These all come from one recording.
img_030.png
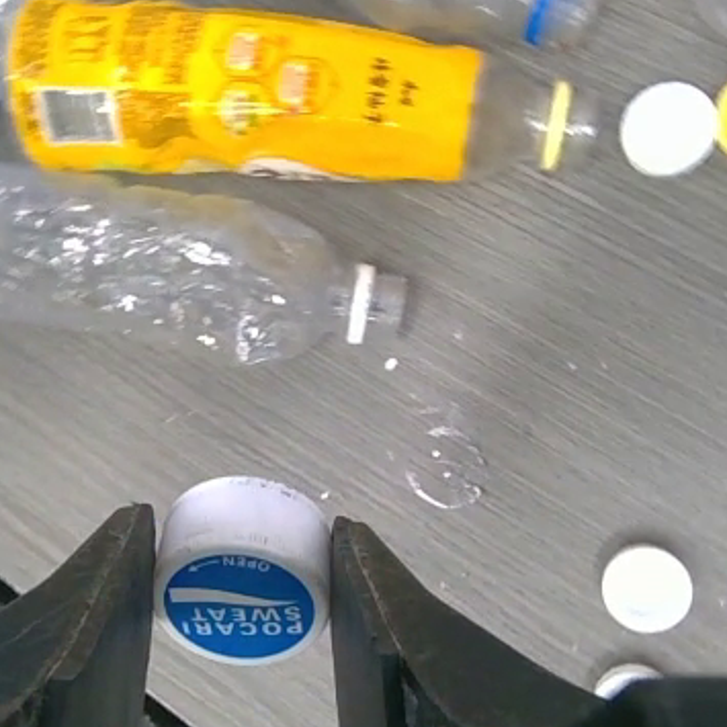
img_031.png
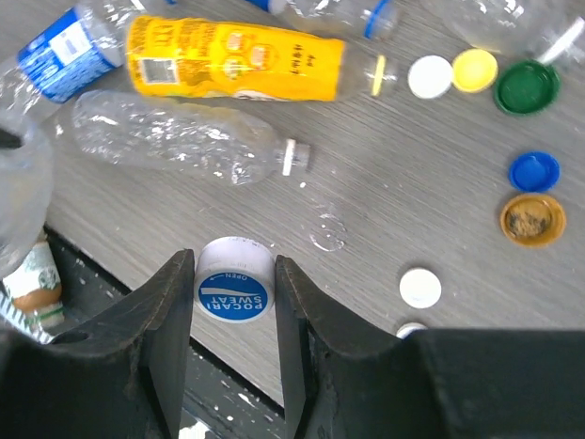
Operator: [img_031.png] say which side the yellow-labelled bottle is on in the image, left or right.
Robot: left
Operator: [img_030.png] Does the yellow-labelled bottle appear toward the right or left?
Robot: left
